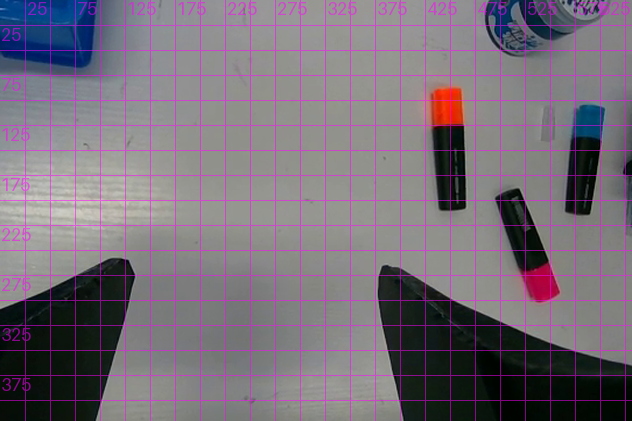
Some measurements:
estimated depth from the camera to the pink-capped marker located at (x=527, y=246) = 408 millimetres
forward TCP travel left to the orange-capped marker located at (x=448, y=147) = 214 millimetres
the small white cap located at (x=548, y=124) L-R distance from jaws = Right by 270 millimetres
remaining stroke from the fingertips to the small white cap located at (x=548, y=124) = 269 millimetres
